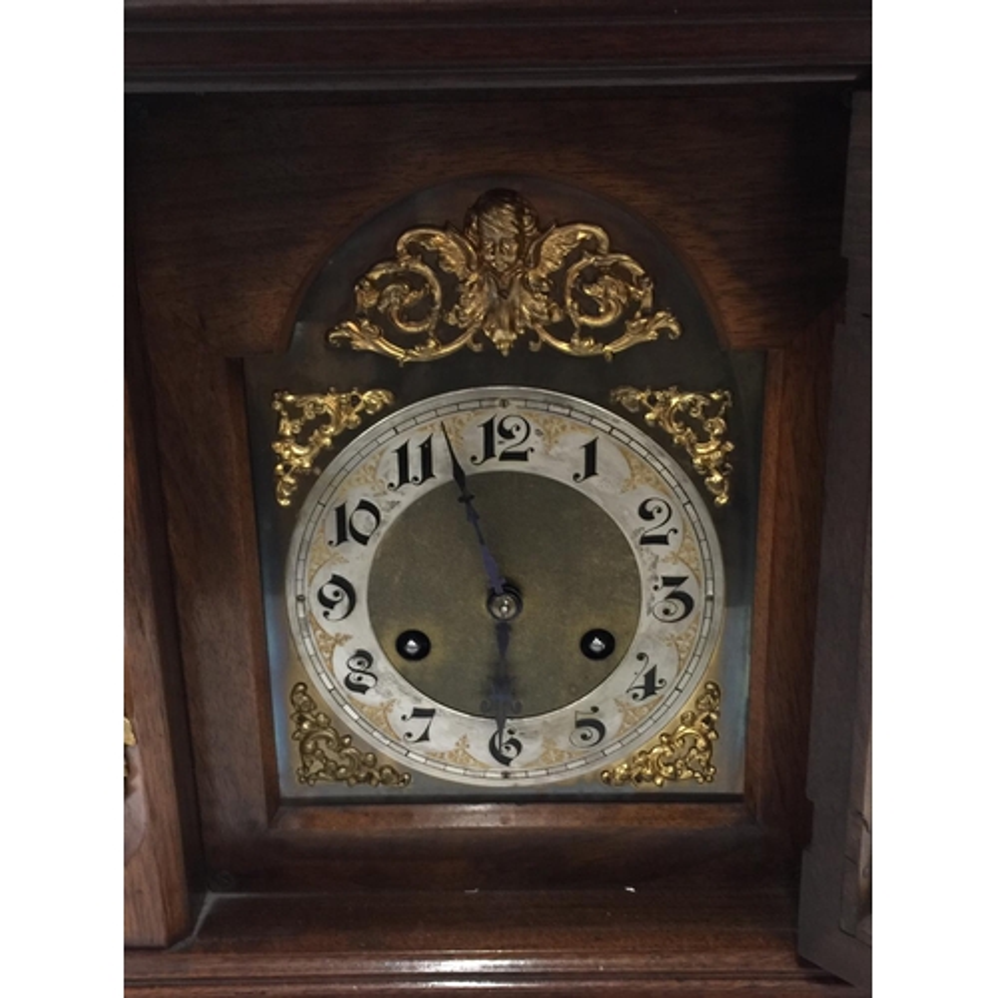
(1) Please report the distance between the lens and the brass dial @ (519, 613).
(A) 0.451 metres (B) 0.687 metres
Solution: B
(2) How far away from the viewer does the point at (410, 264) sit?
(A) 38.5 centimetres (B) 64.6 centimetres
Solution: B
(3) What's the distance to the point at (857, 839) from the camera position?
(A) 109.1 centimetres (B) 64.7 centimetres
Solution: B
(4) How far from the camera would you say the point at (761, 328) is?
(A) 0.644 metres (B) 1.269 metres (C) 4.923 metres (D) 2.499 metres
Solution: A
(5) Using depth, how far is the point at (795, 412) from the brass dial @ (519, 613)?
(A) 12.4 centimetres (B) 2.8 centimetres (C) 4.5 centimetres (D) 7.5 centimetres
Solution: A
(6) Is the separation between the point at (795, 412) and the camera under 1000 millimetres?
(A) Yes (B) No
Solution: A
